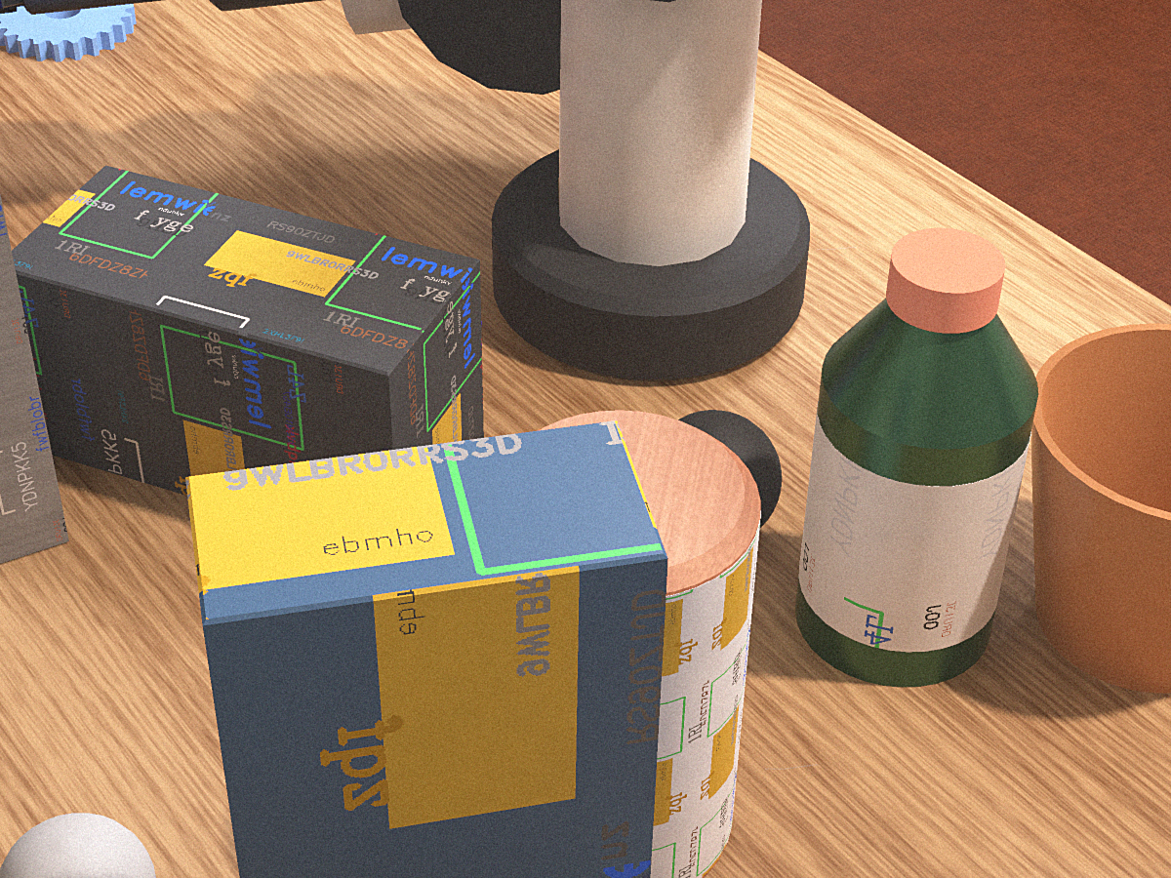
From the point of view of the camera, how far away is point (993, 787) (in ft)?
1.896

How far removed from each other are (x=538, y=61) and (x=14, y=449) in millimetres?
219

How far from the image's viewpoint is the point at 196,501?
0.407 meters

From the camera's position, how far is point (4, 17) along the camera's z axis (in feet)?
2.922

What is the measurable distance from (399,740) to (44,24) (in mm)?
564

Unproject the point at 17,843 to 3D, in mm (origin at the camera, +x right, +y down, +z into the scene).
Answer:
(-142, 101, 516)

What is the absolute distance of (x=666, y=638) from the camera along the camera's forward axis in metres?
0.476

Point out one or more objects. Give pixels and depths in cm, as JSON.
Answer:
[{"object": "bottle", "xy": [916, 469], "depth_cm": 55.3}]

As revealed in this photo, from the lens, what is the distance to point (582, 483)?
413 millimetres

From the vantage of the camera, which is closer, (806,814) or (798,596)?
(806,814)

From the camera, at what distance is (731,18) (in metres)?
0.658

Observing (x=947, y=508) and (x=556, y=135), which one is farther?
(x=556, y=135)

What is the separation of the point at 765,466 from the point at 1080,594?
0.334 feet

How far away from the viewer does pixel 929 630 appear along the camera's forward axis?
0.592 m

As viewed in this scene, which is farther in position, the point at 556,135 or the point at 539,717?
the point at 556,135

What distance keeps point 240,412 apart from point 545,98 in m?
0.281

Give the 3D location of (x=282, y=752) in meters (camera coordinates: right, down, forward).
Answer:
(-0.060, 0.062, 0.408)

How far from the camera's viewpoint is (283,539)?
1.309 feet
